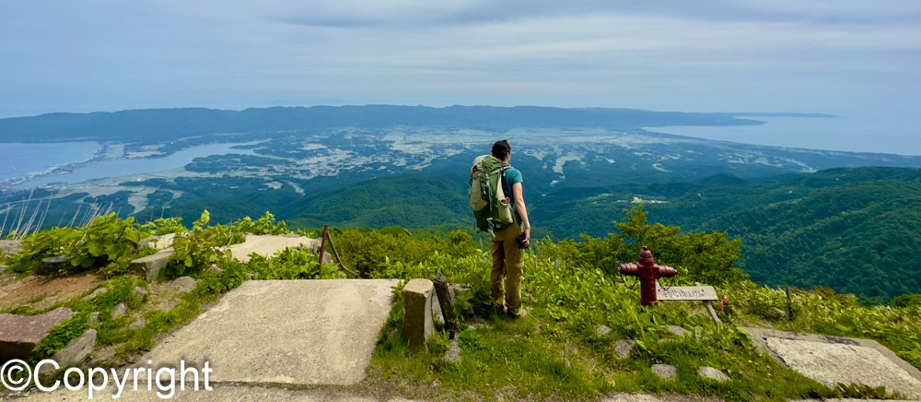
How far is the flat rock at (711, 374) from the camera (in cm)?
478.5
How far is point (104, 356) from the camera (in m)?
4.918
